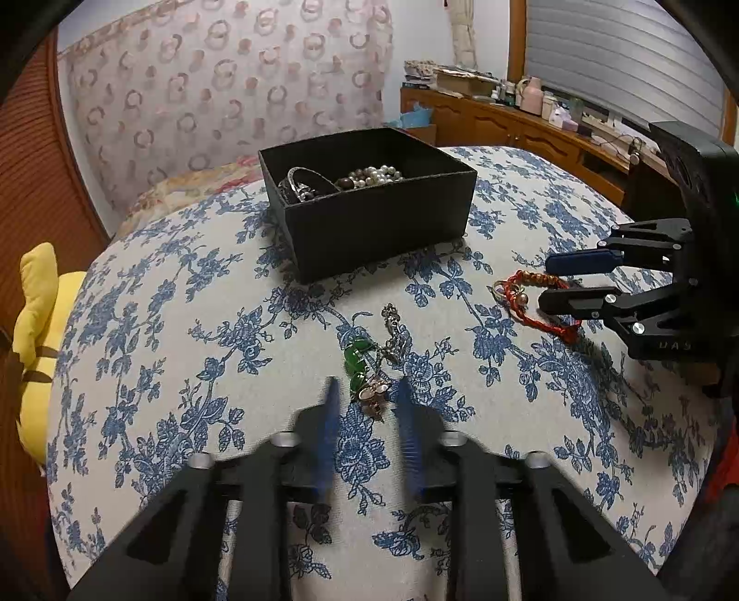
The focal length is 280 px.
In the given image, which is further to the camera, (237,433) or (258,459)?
(237,433)

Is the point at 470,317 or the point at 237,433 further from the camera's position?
the point at 470,317

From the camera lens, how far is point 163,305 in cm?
16.7

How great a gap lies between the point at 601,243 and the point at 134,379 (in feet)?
1.06

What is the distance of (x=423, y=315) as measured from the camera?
159 millimetres

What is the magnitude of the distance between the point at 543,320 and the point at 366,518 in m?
0.15

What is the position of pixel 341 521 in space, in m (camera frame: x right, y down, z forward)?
(-0.011, 0.084, 0.093)

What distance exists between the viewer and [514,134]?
1.13 meters

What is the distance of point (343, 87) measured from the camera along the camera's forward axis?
1.56 m

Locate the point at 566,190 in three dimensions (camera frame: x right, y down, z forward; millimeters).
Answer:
(263, -165, 286)

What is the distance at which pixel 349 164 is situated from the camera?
24.5 centimetres

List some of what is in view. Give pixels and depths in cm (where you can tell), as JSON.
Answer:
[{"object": "floral bedspread", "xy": [161, 324], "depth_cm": 15.7}, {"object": "green-stone chain", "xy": [372, 358]}]

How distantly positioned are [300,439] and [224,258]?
6.69 inches

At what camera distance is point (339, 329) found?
0.504 ft

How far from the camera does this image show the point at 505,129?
3.797ft

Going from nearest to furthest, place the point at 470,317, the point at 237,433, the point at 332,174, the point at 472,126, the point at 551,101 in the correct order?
1. the point at 237,433
2. the point at 470,317
3. the point at 332,174
4. the point at 551,101
5. the point at 472,126

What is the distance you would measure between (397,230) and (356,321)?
6.4cm

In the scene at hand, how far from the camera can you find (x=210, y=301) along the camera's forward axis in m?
0.17
